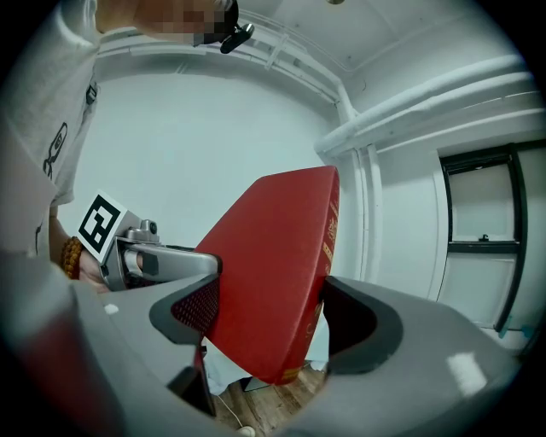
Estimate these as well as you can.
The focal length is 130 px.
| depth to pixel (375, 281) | 1.03 m |
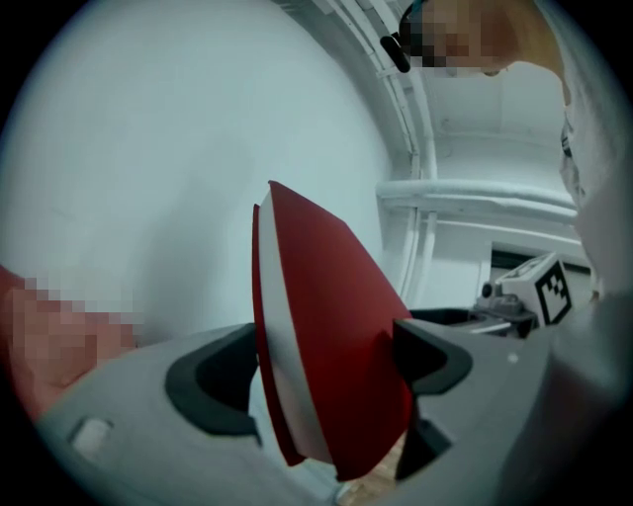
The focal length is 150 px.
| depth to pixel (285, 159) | 0.61 m |
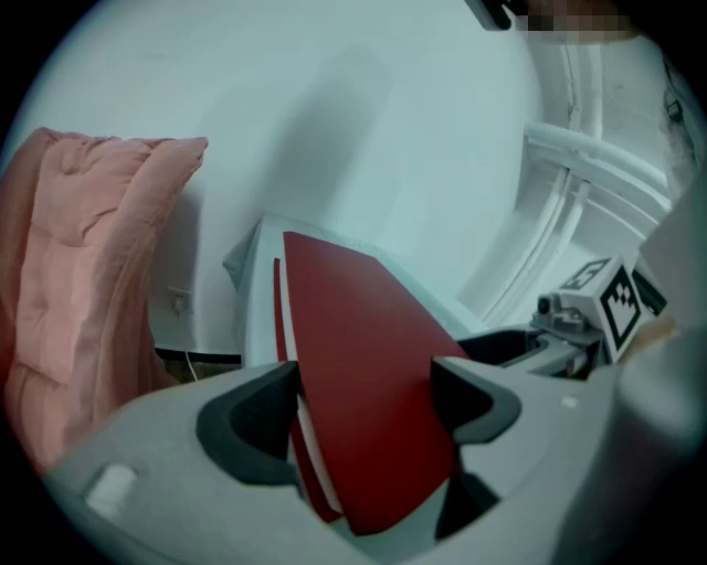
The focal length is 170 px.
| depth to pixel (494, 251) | 1.25 m |
